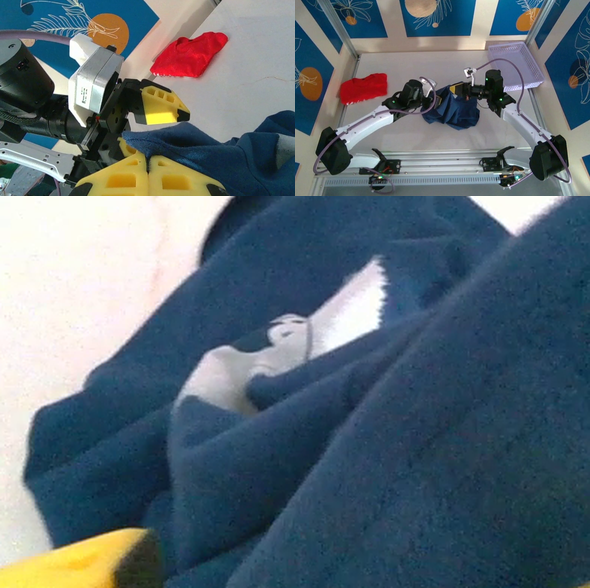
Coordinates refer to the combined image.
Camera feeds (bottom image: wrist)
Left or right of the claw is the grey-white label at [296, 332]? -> Confirmed: left.
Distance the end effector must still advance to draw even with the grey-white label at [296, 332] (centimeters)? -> 17.2 centimeters.
